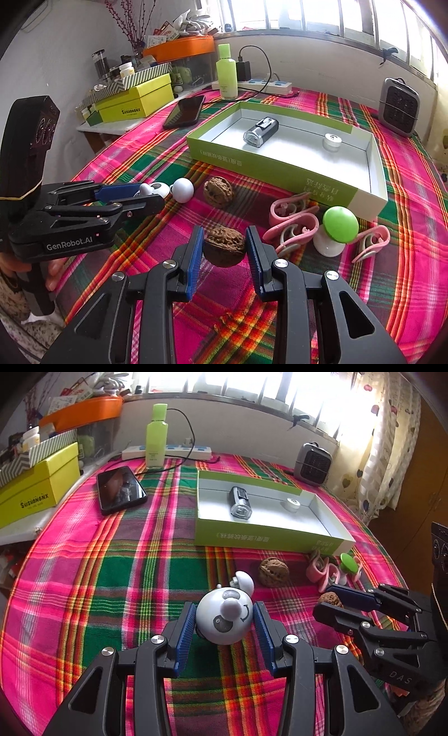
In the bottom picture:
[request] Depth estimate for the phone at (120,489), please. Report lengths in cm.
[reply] Estimated at 22.4 cm.
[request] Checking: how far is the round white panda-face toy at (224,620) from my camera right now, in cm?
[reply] 10.6 cm or so.
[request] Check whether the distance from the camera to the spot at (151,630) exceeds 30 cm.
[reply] No.
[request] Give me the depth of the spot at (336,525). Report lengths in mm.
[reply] Close to 252 mm.
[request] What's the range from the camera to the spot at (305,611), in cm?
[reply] Approximately 15.7 cm.
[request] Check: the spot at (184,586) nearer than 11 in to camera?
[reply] Yes.
